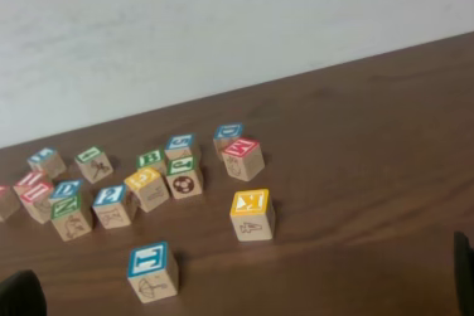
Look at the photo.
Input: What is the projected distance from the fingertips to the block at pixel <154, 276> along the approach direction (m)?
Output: approximately 0.163 m
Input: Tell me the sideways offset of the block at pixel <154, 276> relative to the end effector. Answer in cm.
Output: 6.3 cm left
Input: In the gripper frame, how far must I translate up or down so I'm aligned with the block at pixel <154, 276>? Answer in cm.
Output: 14.0 cm down
